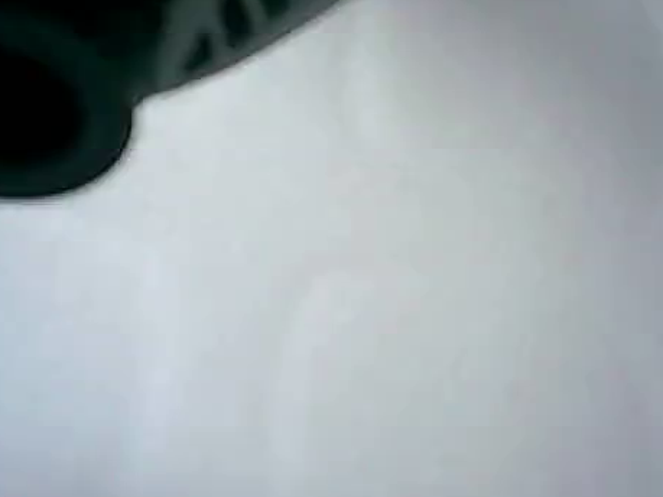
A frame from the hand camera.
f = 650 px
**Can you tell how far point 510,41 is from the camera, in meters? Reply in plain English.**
In camera coordinates, point 510,41 has a depth of 0.171 meters.

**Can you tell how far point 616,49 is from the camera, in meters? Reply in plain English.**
In camera coordinates, point 616,49 has a depth of 0.171 meters.

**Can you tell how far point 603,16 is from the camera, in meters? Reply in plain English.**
In camera coordinates, point 603,16 has a depth of 0.168 meters.

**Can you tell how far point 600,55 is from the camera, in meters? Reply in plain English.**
In camera coordinates, point 600,55 has a depth of 0.172 meters.

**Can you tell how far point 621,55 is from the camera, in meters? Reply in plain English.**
In camera coordinates, point 621,55 has a depth of 0.171 meters.

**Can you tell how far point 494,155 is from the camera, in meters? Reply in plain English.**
In camera coordinates, point 494,155 has a depth of 0.184 meters.

